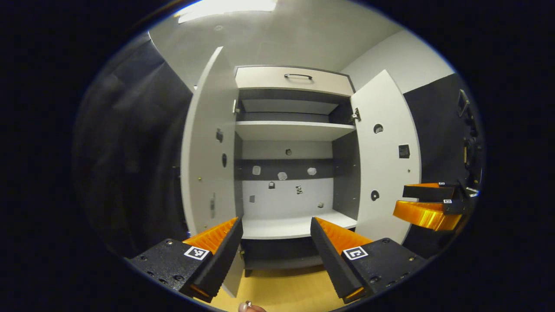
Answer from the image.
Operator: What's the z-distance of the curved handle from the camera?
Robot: About 46.1 centimetres.
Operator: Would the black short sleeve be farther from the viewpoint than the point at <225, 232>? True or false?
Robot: No black short sleeve visible.
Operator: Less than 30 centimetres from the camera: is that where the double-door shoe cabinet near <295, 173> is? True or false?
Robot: False.
